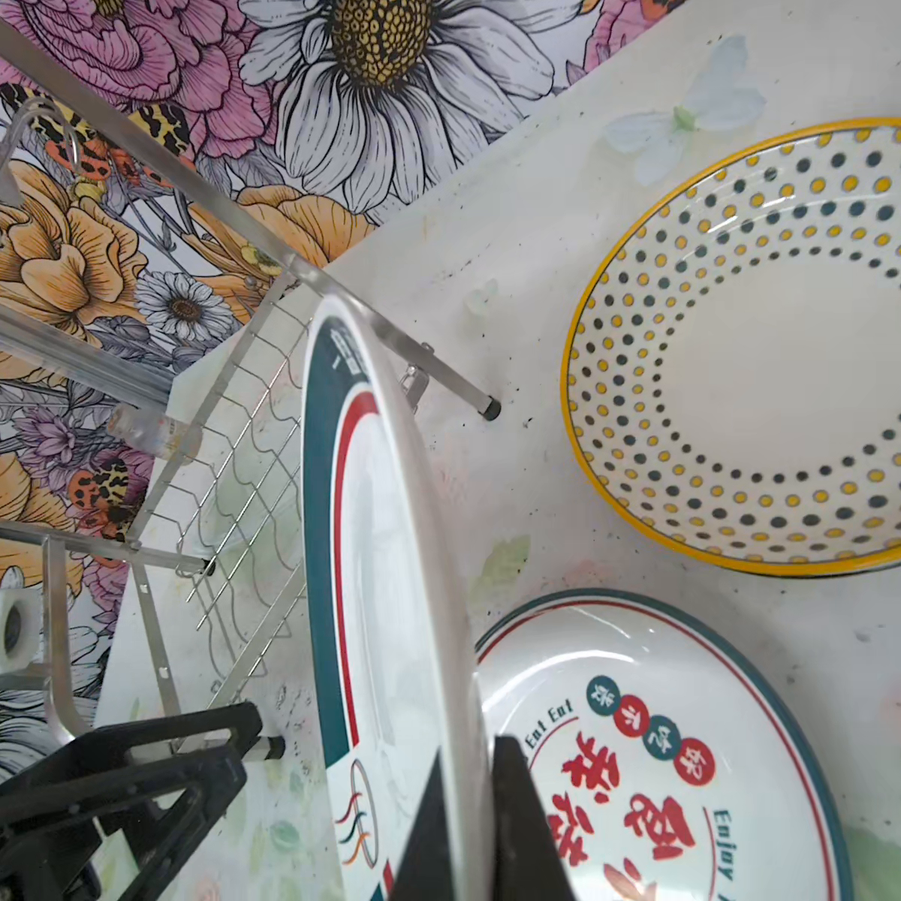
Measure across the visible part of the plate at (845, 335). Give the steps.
Real size ≈ 20.5 cm
Opposite edges: (790, 134), (897, 562)
Apparent size = √((897 - 790)² + (562 - 134)²) = 441 px
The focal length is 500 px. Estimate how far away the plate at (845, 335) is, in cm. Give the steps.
Depth = focal length · real size / apparent size = 500 · 20.5 / 441 = 23.2 cm
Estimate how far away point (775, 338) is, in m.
0.265
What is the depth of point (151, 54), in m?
0.436
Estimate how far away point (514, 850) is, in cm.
6.6
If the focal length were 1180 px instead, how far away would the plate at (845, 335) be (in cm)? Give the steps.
Depth = focal length · real size / apparent size = 1180 · 20.5 / 441 = 54.9 cm
